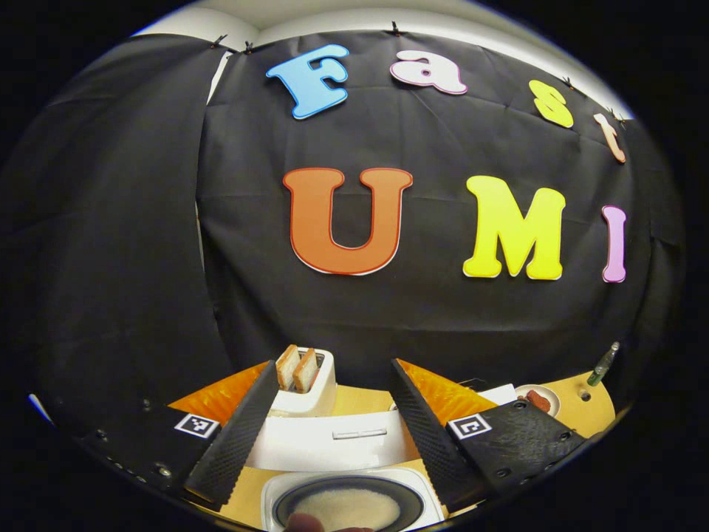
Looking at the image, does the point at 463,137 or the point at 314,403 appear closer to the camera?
the point at 314,403

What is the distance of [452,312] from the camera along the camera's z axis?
0.55 meters

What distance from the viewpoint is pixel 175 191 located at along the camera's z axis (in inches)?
17.65

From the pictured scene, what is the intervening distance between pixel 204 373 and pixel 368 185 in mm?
769

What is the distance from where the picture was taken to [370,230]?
551 millimetres

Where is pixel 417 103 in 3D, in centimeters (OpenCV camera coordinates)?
(16.9, -47.2, 45.3)

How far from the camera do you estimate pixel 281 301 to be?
0.60 m

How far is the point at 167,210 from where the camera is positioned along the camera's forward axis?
43.7cm

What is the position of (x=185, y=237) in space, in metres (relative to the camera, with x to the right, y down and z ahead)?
(-0.443, -0.087, 0.499)

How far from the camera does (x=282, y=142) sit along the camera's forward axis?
1.681 feet

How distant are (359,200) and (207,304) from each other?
1.728 feet

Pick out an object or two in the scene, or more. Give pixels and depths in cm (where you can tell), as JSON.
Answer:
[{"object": "toaster", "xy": [323, 390], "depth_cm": 37.9}, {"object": "lid", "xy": [332, 440]}]

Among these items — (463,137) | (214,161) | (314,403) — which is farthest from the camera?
(214,161)

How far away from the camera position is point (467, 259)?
530mm

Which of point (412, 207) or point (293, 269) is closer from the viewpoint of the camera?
point (412, 207)

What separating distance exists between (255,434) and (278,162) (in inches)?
24.15

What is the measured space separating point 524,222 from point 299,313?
0.66 meters

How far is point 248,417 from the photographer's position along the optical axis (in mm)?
83
